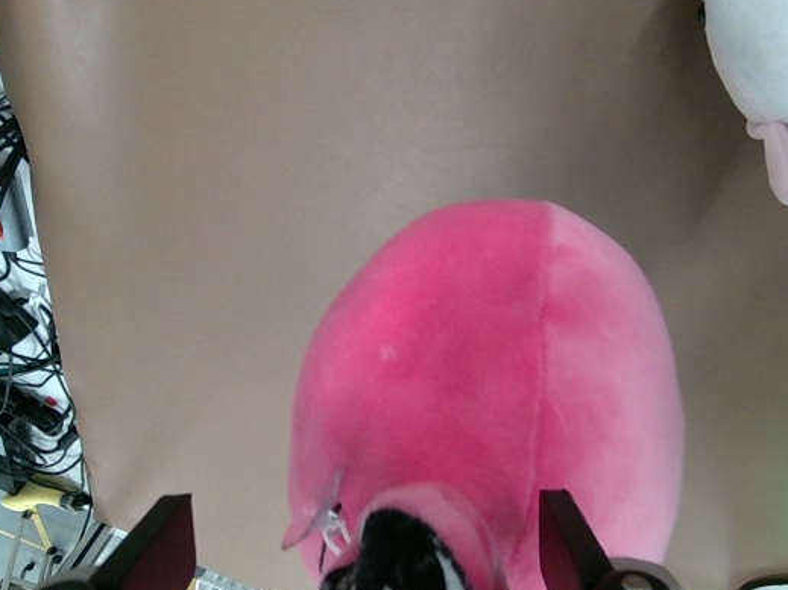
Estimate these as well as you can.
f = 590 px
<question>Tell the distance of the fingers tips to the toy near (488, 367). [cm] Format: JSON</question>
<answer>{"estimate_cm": 5.0}</answer>
